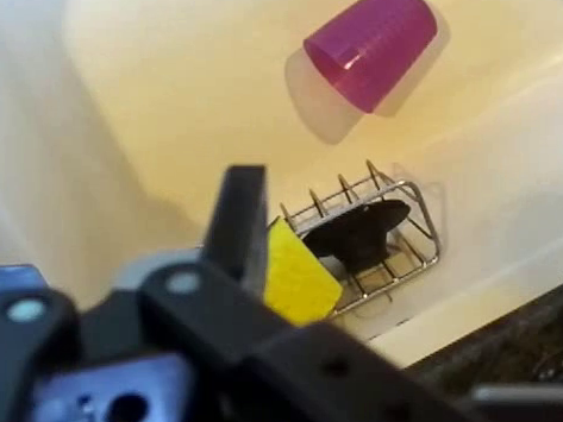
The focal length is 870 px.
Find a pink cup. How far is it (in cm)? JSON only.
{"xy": [368, 44], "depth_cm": 63.5}
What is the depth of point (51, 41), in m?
0.61
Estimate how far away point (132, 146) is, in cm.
65.3
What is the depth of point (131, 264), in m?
0.65
